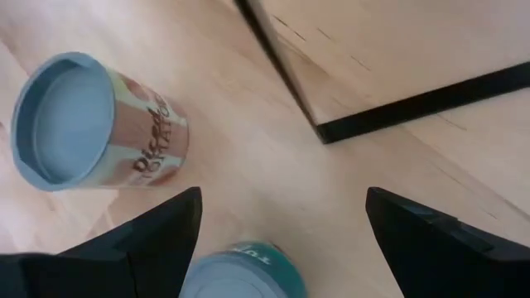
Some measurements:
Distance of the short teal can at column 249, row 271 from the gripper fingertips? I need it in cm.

Around 4 cm to the short teal can at column 249, row 271.

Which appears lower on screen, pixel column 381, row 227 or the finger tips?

In the image, pixel column 381, row 227 appears lower than the finger tips.

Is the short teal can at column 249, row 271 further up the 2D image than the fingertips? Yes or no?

No.

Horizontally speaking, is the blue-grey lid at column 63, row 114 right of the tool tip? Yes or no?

no

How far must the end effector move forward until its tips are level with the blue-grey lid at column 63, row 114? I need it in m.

Around 0.03 m forward.

